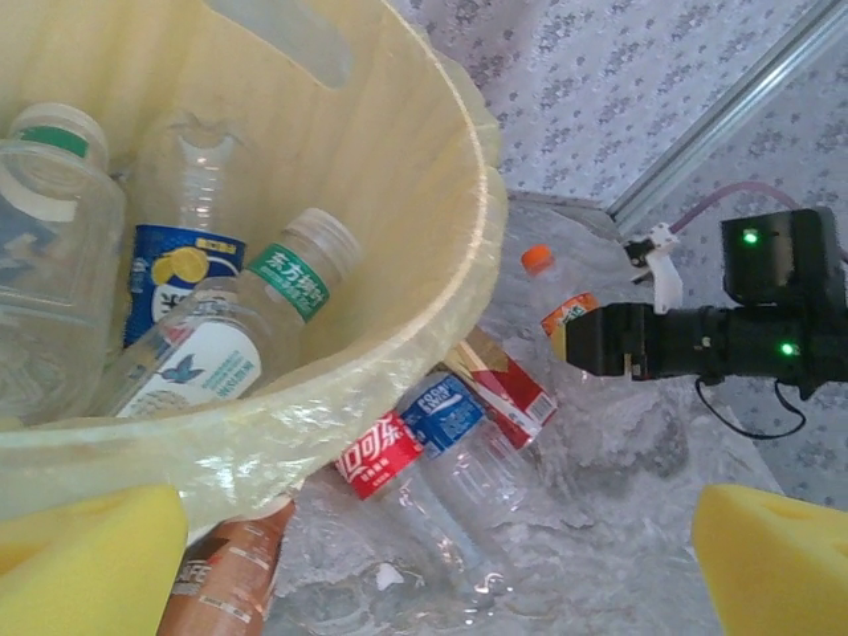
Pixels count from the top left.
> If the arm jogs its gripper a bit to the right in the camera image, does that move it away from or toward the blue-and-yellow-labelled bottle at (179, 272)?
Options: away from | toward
away from
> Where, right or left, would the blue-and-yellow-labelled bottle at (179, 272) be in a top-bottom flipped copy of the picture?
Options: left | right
left
